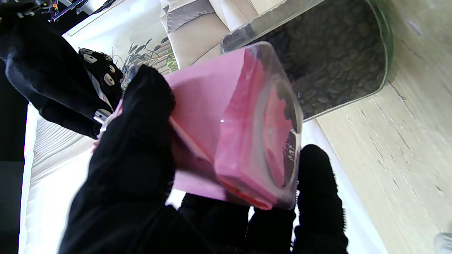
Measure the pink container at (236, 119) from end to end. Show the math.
Real span ≈ 6.8 cm
Edges: (229, 53), (242, 203)
Span in the image = √((242 − 229)² + (203 − 53)²) = 151 px
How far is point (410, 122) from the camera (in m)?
0.166
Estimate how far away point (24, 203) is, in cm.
77.0
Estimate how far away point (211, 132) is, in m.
0.080
